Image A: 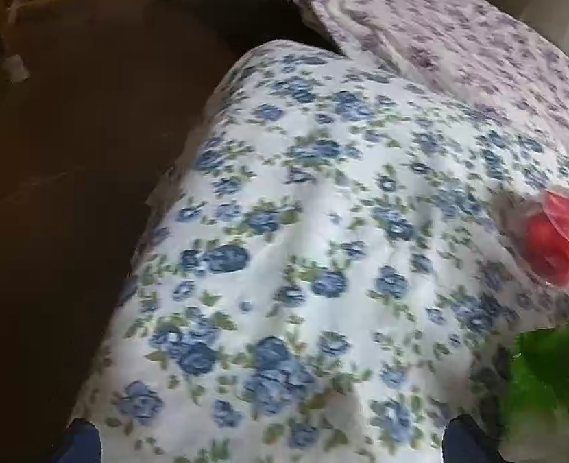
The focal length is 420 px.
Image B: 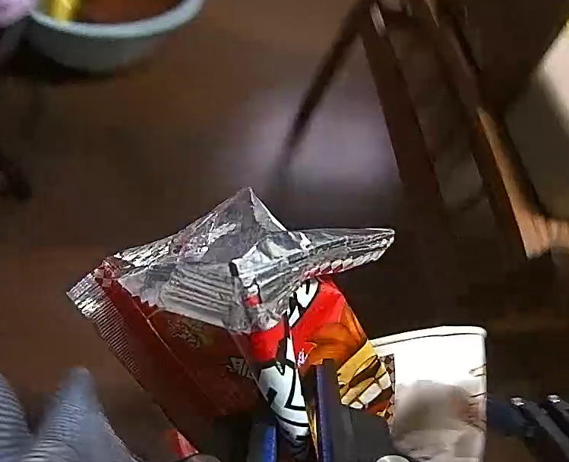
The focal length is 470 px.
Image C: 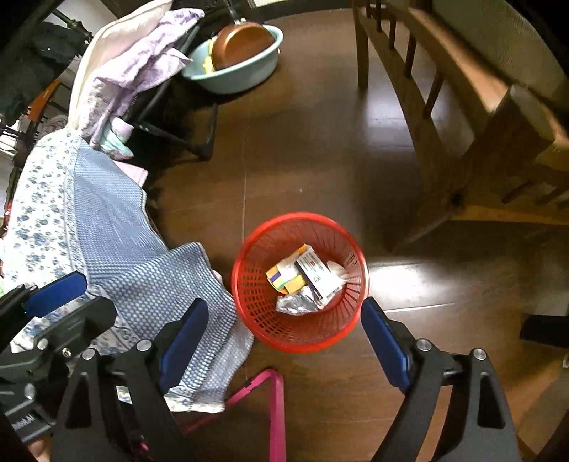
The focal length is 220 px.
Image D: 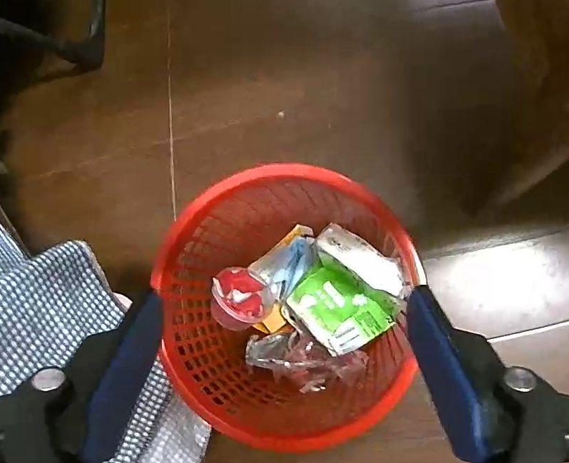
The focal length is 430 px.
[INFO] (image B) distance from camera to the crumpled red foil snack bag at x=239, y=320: 90mm
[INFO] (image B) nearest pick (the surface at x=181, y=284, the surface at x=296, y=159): The surface at x=181, y=284
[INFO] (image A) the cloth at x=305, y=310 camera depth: 156mm
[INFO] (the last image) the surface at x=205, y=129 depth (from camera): 536mm
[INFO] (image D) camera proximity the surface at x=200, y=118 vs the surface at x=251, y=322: The surface at x=251, y=322
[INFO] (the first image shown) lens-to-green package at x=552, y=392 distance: 130mm
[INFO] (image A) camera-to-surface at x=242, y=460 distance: 121mm
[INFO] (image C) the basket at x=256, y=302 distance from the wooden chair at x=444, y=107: 385mm
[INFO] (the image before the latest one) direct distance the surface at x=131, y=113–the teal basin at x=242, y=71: 367mm
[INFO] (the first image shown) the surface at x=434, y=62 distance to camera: 633mm
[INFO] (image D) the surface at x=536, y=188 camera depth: 415mm
